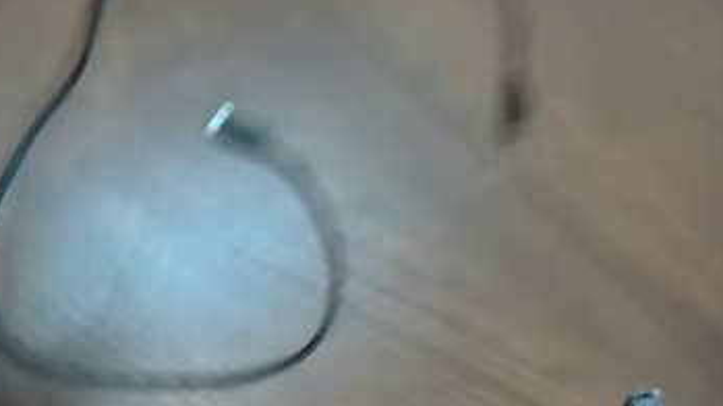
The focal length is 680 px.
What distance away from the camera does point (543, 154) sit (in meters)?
0.479

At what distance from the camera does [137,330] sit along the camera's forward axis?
0.342 metres

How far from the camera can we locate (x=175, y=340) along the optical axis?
1.149 ft

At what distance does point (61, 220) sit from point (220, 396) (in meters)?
0.126

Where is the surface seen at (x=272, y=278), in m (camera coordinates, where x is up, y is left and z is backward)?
(-0.043, 0.051, -0.379)

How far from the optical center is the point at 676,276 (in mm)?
527

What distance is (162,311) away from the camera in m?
0.349

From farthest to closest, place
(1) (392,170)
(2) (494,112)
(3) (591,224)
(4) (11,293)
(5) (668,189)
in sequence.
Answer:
(5) (668,189)
(3) (591,224)
(2) (494,112)
(1) (392,170)
(4) (11,293)

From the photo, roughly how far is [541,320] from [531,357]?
0.026 meters

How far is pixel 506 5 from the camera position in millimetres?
479

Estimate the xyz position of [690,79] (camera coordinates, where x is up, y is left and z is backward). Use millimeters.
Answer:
(98, -260, -558)

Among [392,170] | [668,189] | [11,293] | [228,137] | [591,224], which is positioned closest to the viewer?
[11,293]

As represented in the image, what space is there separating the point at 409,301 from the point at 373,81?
0.452 ft

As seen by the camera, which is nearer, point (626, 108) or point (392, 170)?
point (392, 170)

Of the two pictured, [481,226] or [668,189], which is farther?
[668,189]

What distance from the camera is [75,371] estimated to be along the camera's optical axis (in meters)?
0.326

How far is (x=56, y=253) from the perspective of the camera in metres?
0.327

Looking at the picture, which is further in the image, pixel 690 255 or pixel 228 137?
pixel 690 255

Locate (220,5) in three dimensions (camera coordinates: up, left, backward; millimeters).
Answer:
(114, 81, -381)

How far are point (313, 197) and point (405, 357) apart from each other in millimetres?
112

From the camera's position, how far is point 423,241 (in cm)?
42.8

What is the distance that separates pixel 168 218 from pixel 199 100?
0.069 meters

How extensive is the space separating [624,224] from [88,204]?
37.3cm
